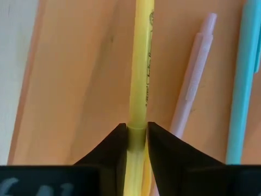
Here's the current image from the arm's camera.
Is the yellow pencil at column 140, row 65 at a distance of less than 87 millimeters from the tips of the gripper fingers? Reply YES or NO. YES
